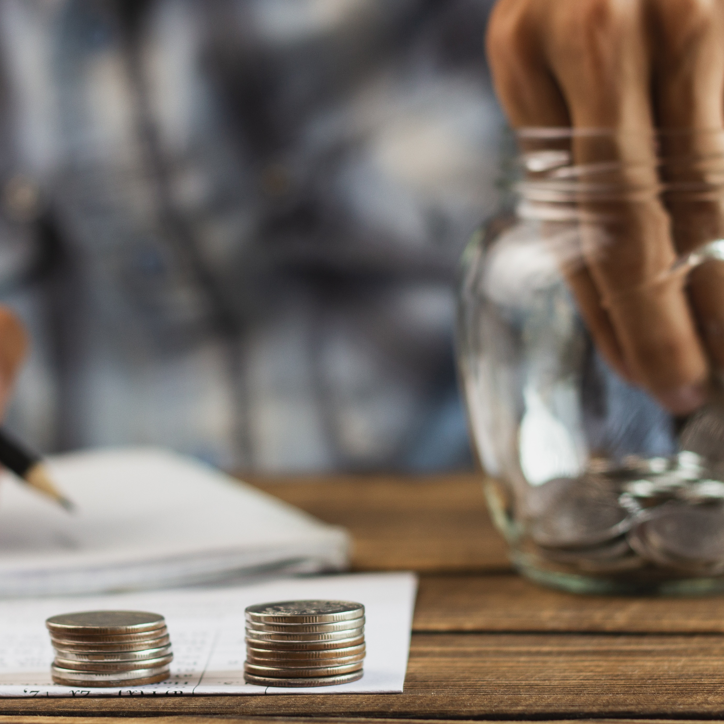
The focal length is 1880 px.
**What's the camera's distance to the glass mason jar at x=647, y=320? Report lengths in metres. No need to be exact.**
0.42 m.

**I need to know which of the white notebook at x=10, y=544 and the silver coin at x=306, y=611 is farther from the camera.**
The white notebook.

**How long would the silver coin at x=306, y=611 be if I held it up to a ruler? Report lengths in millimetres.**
24 mm.

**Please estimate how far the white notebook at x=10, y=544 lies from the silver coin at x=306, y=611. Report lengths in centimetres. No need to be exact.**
14 cm.

